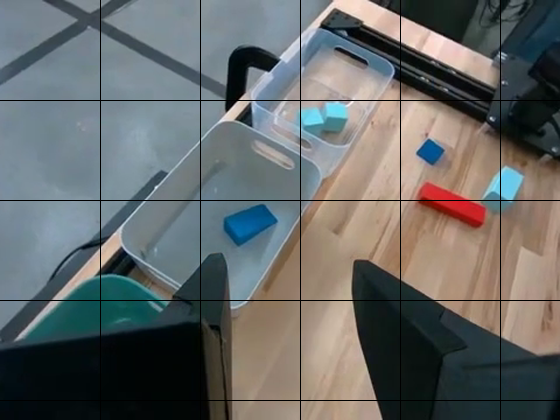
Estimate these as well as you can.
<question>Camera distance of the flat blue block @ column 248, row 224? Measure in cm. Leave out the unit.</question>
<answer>44.3</answer>
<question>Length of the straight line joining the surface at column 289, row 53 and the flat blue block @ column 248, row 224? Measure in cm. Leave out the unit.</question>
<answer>27.7</answer>
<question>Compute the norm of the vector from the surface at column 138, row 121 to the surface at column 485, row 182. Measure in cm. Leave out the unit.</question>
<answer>138.2</answer>
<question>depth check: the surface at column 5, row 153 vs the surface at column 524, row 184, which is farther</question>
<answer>surface at column 5, row 153</answer>
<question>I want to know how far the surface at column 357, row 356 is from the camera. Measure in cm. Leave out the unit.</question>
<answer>40.2</answer>
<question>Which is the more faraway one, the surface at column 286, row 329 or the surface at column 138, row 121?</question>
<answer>surface at column 138, row 121</answer>
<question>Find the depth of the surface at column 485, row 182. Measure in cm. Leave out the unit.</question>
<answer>55.4</answer>
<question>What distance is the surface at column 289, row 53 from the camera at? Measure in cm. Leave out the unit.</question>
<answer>55.7</answer>
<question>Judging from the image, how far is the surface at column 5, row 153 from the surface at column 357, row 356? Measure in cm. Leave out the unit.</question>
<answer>153.1</answer>
